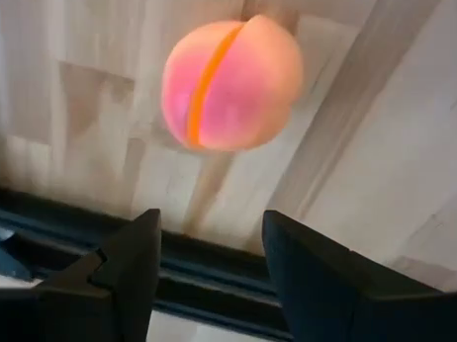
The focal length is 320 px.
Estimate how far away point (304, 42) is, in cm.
13.5
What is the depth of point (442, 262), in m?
0.20
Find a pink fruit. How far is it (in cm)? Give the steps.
Pixel: (232, 73)
Edge pixels: (231, 21), (231, 149)
Size in the image = 149 - 21 = 128 px
Actual size ≈ 4.9 cm
Depth = focal length * actual size / size in the image = 320 * 4.9 / 128 = 12.2 cm
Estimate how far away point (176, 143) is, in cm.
17.9
